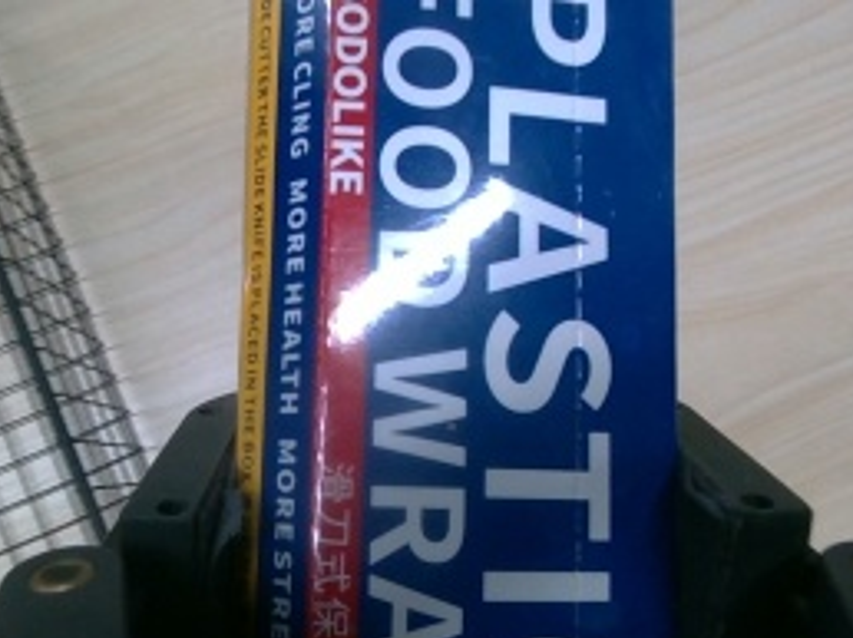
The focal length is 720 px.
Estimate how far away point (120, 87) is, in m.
0.256
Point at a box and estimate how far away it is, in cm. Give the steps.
Pixel: (457, 398)
Edge pixels: (239, 396), (672, 396)
Size in the image = 672 - 239 = 433 px
Real size ≈ 5.0 cm
Distance = focal length * real size / size in the image = 720 * 5.0 / 433 = 8.3 cm
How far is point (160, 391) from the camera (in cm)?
25.0
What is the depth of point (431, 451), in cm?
8.0
